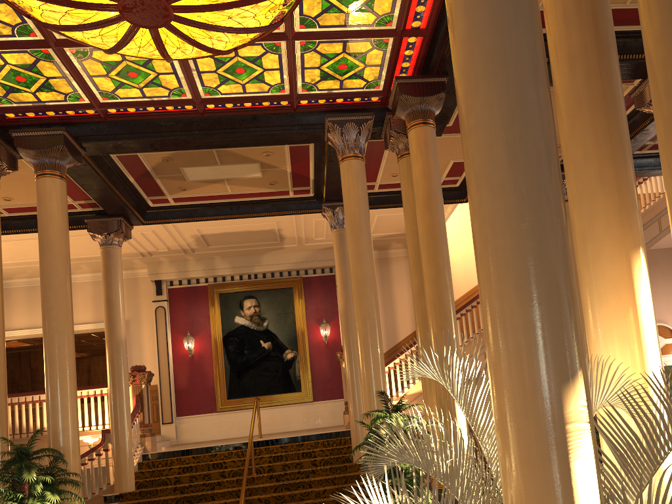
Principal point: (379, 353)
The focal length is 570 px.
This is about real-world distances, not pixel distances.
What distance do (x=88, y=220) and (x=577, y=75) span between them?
9.64 metres

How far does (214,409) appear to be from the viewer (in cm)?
1511

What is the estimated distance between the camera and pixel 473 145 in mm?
2104

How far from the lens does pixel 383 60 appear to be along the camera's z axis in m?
7.05

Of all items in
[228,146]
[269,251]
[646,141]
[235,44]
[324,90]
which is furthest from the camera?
[269,251]

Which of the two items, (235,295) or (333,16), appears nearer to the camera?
(333,16)

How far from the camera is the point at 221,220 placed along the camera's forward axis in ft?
40.4

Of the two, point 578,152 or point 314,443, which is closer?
point 578,152

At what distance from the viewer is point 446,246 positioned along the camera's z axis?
7002 mm

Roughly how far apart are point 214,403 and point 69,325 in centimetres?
807

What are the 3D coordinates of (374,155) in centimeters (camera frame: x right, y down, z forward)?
(-16, -339, 977)

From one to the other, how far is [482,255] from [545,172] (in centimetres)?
36

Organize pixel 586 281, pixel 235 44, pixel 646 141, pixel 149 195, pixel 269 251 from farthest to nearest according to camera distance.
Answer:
pixel 269 251, pixel 149 195, pixel 646 141, pixel 235 44, pixel 586 281

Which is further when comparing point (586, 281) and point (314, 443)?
point (314, 443)

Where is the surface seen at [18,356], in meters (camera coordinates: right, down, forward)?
(-10.84, 0.07, 17.05)

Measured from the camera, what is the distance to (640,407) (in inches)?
88.3

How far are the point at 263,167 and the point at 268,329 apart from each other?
6.35 meters

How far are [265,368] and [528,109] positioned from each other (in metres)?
13.9

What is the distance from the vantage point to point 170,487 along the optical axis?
10.1m

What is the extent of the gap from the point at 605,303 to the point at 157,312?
14.1m

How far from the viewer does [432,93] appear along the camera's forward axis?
6992 mm

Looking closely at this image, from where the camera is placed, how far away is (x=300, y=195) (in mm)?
11140

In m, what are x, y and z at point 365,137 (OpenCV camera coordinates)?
(-0.26, -2.98, 7.86)
